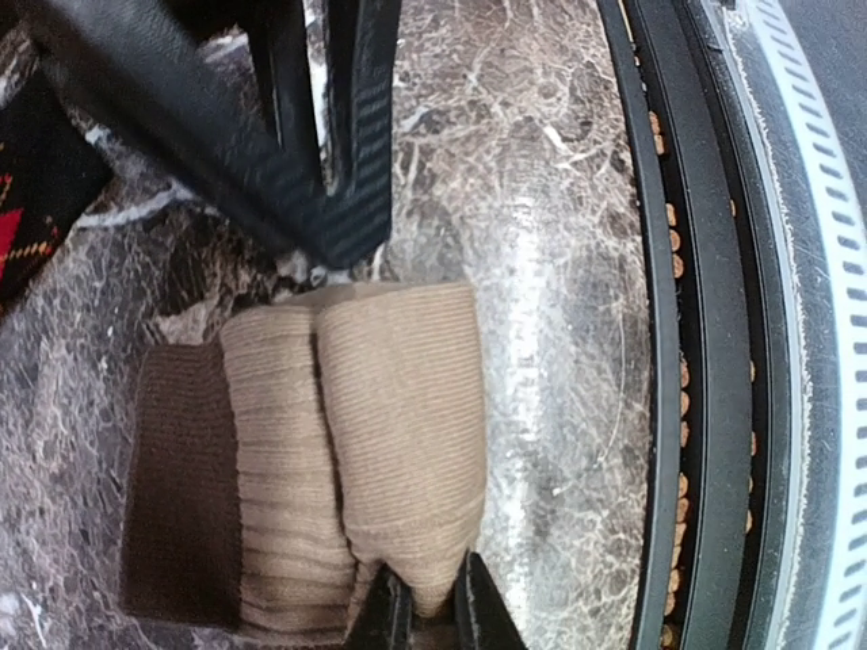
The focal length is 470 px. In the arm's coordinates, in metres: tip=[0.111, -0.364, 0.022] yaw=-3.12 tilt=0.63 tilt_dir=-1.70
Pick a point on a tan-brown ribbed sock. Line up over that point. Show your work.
Tan-brown ribbed sock: pixel (300, 565)
Where the gripper would land: (433, 572)
Gap right in the picture ≈ -0.029 m
Gap up in the picture ≈ 0.003 m
Picture right, in the arm's axes = (cos(yaw), sin(yaw)) = (cos(-3.12), sin(-3.12)) = (-1.000, -0.022)
Picture up, in the arm's axes = (-sin(yaw), cos(yaw)) = (0.022, -1.000)
Move = gap right × picture right + gap up × picture up = -0.029 × (-1.000, -0.022) + 0.003 × (0.022, -1.000) = (0.029, -0.002) m
Goal = tip + move = (0.111, -0.364) + (0.029, -0.002) = (0.140, -0.366) m
Length of the move = √(0.029² + (-0.002)²) = 0.029 m
Already lined up (within 0.02 m)? 0.029 ≥ 0.02, so no
